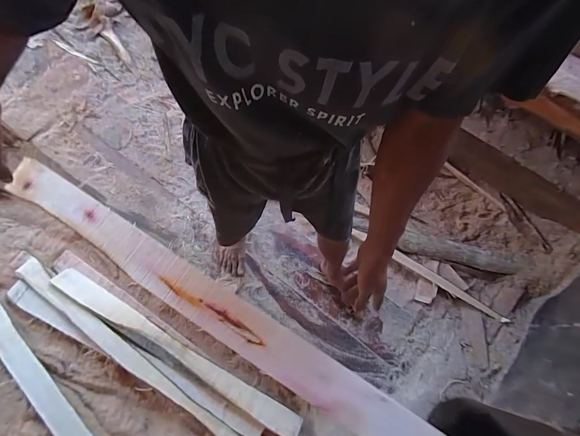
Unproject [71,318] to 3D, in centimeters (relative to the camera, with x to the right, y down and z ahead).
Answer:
(-82.8, 37.9, 118.3)

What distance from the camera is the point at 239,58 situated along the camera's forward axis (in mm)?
276

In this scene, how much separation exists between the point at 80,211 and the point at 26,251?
2.869 ft

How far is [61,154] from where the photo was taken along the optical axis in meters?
1.332

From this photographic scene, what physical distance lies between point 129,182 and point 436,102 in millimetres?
1318

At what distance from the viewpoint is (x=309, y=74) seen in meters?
0.265

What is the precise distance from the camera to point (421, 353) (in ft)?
3.793

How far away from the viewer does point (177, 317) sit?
1.293 m

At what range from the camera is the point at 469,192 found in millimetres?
1322

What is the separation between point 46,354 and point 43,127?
940 millimetres

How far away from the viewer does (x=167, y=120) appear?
1.436m

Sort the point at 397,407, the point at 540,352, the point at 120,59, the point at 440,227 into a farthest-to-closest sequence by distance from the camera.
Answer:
the point at 120,59 → the point at 440,227 → the point at 540,352 → the point at 397,407

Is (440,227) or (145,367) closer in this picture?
(145,367)

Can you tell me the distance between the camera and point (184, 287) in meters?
0.662

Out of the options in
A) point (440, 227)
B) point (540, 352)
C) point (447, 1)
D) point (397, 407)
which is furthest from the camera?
point (440, 227)

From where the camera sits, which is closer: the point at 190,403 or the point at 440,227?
the point at 190,403

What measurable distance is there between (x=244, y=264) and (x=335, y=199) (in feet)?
2.191

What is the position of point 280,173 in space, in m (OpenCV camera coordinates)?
(-0.017, -0.076, 0.533)

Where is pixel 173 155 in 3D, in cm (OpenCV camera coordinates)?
(-51.1, -27.4, 136.7)

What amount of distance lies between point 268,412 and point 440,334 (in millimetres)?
712

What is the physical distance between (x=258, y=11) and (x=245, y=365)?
1287mm

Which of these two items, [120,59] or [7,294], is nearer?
[7,294]

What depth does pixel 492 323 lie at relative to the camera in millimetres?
1167
